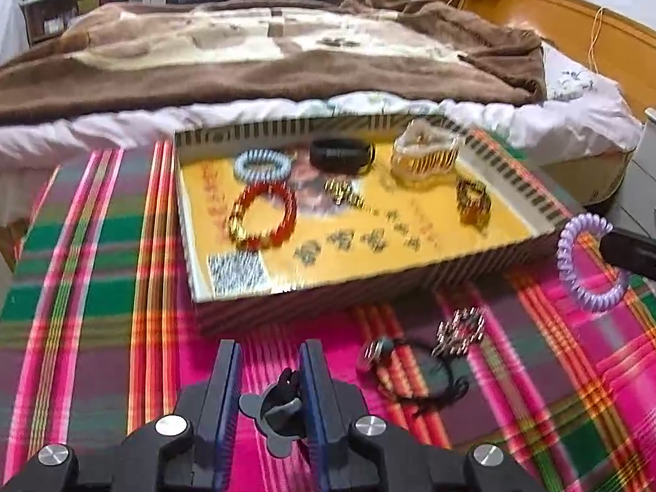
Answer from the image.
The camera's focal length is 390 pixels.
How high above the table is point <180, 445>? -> 11.9 cm
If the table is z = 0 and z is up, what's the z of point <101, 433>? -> 0.0 cm
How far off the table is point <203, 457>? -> 11.8 cm
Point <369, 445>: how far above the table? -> 12.0 cm
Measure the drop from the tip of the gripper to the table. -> 8.3 cm
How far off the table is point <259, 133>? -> 1.7 cm
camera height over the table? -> 19.8 cm
